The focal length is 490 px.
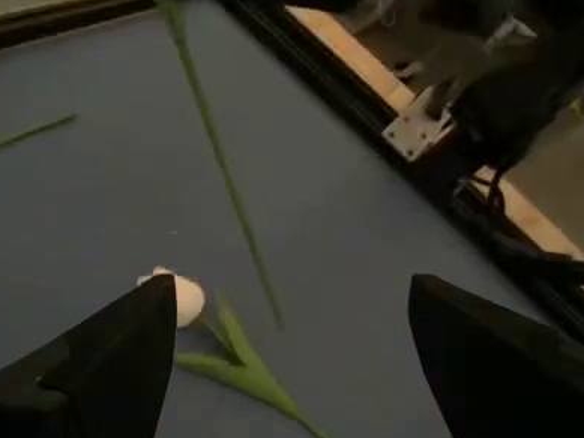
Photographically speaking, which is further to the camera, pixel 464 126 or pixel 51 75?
pixel 464 126

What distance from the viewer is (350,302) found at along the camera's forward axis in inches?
17.49

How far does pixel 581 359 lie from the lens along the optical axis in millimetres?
71

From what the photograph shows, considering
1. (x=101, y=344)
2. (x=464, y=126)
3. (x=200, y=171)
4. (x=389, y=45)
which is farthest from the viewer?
(x=389, y=45)

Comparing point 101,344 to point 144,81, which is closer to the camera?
point 101,344

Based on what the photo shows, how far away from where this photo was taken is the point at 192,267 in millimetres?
379

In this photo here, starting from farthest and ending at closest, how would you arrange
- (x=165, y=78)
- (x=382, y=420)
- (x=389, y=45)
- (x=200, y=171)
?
(x=389, y=45) → (x=165, y=78) → (x=200, y=171) → (x=382, y=420)

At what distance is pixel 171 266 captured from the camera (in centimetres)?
37.0

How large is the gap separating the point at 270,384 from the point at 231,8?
1.534 feet

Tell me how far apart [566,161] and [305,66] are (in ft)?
9.483

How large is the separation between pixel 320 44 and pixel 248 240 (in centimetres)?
34.5

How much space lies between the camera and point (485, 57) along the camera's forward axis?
112.75 inches

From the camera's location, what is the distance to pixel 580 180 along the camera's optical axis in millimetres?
2945

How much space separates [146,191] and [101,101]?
0.101m

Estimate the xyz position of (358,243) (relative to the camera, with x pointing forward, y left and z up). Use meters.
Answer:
(0.492, -0.065, -0.025)

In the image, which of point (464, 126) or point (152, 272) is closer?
point (152, 272)

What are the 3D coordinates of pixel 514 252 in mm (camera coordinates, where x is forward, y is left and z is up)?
(586, -257, -39)

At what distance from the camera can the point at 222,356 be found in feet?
1.136

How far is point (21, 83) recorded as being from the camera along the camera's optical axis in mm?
389

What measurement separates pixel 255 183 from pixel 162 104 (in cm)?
11.8

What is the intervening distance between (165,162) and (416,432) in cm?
30.9

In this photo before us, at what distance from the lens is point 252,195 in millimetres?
454

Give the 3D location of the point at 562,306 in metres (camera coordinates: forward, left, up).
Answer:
(0.594, -0.315, -0.103)
